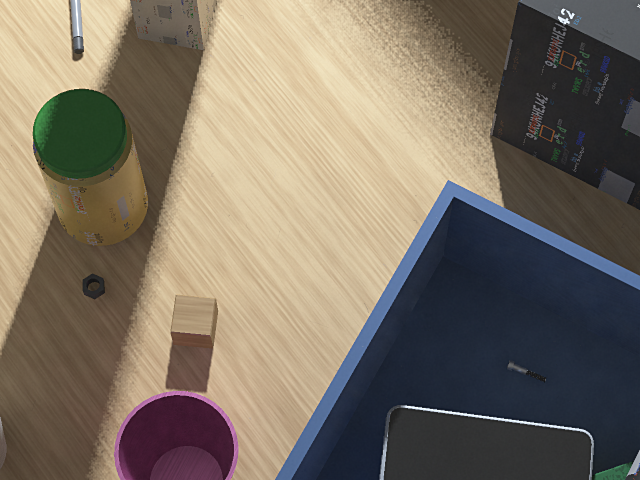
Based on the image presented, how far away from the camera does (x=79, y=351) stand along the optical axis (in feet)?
4.157

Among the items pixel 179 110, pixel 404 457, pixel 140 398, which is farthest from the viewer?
pixel 179 110

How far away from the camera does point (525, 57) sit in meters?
1.197

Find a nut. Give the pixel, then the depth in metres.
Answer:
[91, 280], 1.283 metres

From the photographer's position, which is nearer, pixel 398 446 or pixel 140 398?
pixel 398 446

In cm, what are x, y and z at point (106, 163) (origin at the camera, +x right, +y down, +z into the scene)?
(-15.0, -5.4, 117.4)

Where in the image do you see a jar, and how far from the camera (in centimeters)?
(90, 166), 117.0 centimeters

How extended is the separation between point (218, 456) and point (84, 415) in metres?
0.109

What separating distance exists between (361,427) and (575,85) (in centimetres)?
29.6

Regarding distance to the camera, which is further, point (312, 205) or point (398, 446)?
point (312, 205)

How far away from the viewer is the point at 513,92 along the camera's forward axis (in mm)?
1252

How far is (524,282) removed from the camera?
125.2cm

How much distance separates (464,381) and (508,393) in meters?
0.034

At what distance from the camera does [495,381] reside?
1.254m

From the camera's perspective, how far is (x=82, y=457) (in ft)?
4.057

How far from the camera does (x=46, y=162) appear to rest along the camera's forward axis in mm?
1175

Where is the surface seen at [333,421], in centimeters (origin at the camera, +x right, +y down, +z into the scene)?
(0.9, 12.6, 116.4)

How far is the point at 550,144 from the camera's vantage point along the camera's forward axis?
129.2 cm

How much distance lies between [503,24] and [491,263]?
0.228 m
